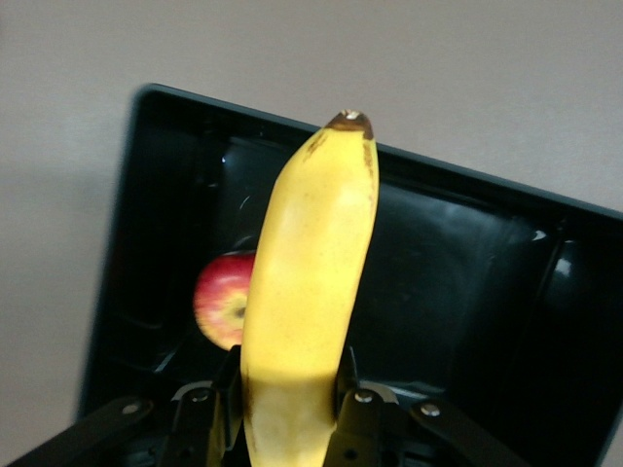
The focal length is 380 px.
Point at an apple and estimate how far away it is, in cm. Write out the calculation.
Location: (221, 289)
Opposite edges: (213, 342), (228, 253)
Apparent span = √((228 - 213)² + (342 - 253)²) = 90 px
True span ≈ 6.1 cm
Distance from the camera = focal length · true span / apparent span = 380 · 6.1 / 90 = 25.8 cm
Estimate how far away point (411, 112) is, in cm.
29.1
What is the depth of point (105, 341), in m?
0.237
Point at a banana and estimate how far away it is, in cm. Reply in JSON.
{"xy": [318, 221], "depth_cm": 11.7}
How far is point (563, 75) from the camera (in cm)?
28.4
